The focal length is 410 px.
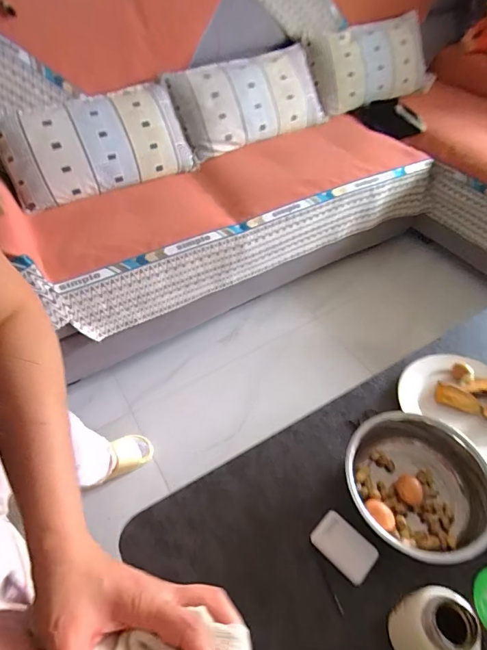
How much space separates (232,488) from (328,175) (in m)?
1.200

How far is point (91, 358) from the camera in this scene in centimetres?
133.8

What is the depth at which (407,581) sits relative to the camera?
61.7 centimetres

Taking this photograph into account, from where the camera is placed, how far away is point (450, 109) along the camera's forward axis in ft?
6.335

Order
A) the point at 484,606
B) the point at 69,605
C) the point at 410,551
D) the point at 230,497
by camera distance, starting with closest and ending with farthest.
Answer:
the point at 69,605 < the point at 484,606 < the point at 410,551 < the point at 230,497

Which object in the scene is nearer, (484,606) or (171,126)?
(484,606)

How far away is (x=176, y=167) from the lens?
4.853 ft

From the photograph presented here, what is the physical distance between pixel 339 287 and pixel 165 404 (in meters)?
0.921

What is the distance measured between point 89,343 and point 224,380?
18.77 inches

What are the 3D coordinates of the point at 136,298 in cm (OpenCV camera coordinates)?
(-33.8, -8.3, 128.0)

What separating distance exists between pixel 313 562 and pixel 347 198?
1278 millimetres

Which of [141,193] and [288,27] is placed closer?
[141,193]

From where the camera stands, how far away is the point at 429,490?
74.5 centimetres

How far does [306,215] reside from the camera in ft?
4.877

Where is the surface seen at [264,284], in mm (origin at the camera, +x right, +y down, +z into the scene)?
(83, -160, 1618)

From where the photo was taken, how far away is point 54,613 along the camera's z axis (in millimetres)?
239

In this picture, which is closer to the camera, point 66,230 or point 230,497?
point 230,497

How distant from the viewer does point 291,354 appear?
1.498 metres

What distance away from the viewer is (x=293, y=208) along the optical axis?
144.7cm

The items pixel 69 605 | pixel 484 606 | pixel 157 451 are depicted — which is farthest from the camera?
pixel 157 451

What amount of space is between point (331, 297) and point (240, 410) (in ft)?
2.280

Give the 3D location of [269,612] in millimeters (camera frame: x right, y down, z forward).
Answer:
(41, 451, 636)

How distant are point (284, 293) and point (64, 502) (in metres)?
1.502
